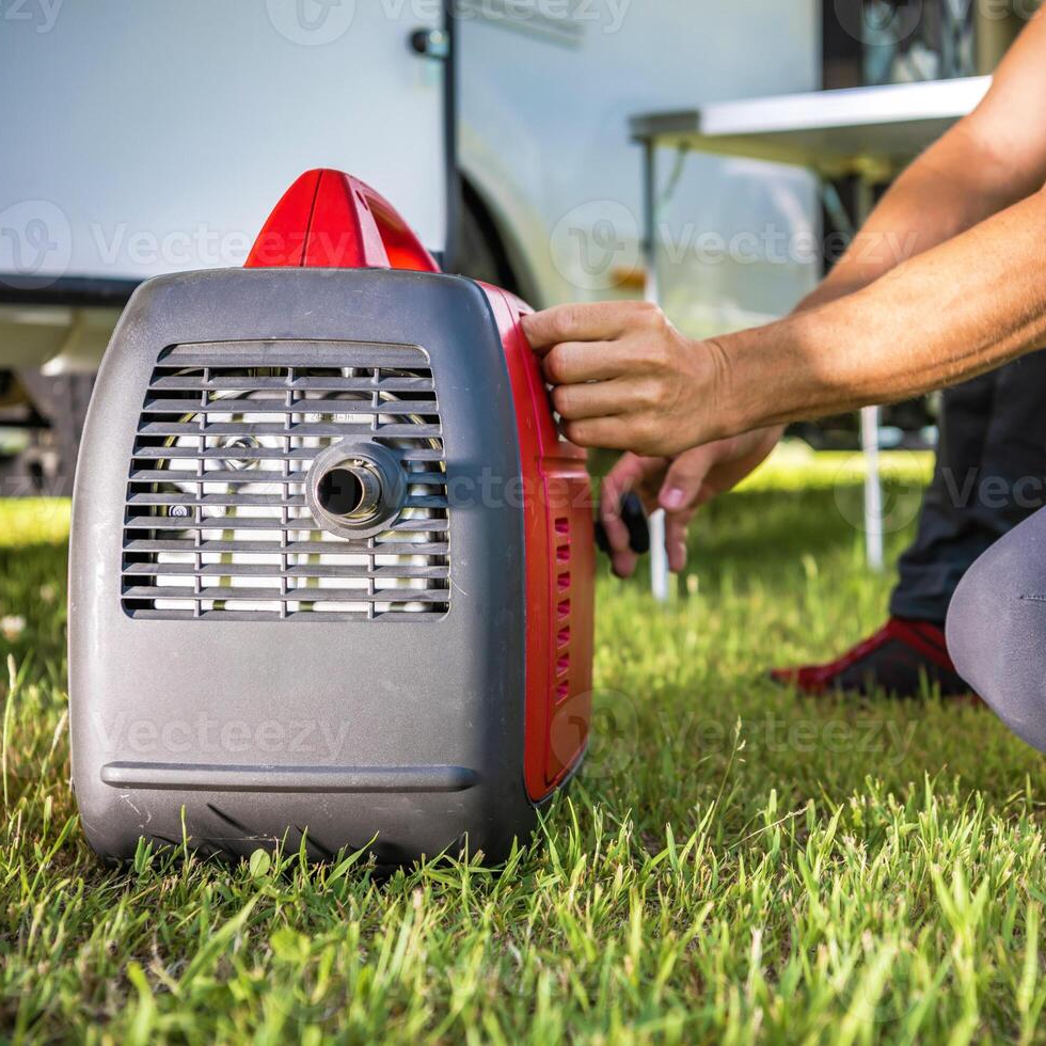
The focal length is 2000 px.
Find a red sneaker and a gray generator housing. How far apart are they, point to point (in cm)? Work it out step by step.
Red sneaker: pixel (885, 665), depth ≈ 193.9 cm
Gray generator housing: pixel (323, 654), depth ≈ 132.3 cm
Gap in the image plane ≈ 44.0 cm
Depth gap = 193.9 - 132.3 = 61.6 cm
Total distance = √(gap in the image plane² + depth gap²) = √(44.0² + 61.6²) = 75.7 cm
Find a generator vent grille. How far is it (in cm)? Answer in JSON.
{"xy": [260, 474], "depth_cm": 132.0}
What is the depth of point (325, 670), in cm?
132.5
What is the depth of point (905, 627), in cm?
196.3
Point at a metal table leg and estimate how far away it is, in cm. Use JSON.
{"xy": [651, 295], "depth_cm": 266.7}
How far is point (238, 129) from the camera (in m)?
2.163
